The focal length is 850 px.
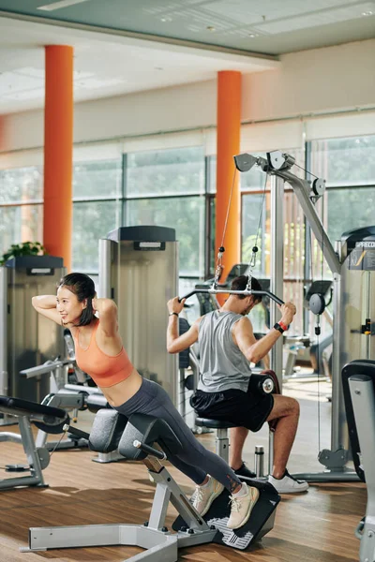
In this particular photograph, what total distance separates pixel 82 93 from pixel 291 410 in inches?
322

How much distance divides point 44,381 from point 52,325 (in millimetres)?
446

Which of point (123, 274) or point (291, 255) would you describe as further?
point (291, 255)

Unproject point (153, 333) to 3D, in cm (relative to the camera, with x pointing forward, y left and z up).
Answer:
(573, 23, -36)

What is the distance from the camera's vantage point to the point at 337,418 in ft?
16.3

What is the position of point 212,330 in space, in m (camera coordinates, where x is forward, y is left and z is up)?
(4.29, -0.13, -0.25)

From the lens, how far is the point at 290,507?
169 inches

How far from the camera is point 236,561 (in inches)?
138

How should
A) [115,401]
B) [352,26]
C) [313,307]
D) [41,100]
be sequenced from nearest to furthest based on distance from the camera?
[115,401], [313,307], [352,26], [41,100]

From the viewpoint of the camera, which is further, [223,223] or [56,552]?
[223,223]

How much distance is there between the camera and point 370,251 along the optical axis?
4.82 m

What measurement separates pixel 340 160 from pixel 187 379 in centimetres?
450

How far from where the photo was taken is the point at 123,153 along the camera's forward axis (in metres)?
12.0

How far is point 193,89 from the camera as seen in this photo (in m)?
10.8

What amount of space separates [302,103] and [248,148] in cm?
99

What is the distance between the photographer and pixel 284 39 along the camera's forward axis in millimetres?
8953

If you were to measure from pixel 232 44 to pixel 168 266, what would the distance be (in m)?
4.21

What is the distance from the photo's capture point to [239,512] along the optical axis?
3.67 m

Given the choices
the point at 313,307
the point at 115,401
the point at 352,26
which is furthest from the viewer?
the point at 352,26

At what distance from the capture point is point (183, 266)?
11.5 m

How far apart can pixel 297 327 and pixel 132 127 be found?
383 cm

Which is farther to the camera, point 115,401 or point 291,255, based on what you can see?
point 291,255

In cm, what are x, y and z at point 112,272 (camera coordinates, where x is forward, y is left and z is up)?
(564, 50, 6)
